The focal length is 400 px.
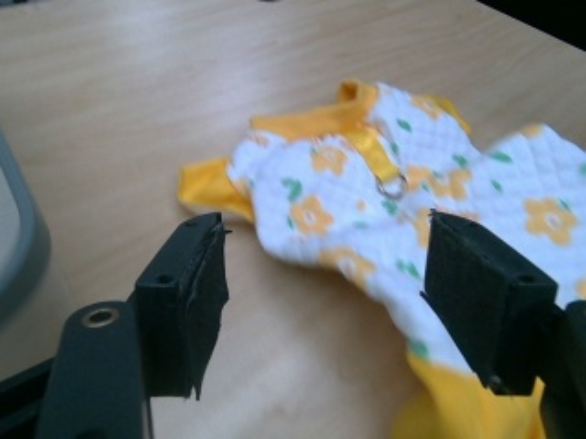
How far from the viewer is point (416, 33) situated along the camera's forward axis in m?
0.452

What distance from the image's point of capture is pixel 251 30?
415 millimetres

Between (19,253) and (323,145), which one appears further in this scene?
(323,145)

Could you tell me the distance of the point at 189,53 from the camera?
374mm

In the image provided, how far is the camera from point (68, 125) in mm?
294

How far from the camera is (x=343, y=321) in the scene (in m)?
0.219

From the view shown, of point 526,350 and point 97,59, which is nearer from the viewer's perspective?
point 526,350

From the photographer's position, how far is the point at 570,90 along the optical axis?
405 millimetres

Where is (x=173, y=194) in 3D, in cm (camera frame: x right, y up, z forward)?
(-8.0, 1.6, 26.3)

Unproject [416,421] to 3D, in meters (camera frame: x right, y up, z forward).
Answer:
(0.054, -0.090, 0.176)

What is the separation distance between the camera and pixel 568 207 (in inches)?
9.06

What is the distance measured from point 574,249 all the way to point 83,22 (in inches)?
17.87

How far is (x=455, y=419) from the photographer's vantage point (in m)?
0.157

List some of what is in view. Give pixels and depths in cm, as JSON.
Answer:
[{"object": "dress", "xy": [447, 183], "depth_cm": 24.1}]

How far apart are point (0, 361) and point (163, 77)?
0.905 ft

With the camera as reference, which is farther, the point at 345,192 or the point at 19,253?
the point at 345,192

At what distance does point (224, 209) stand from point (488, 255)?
194 mm

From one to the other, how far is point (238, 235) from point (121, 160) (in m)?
0.106
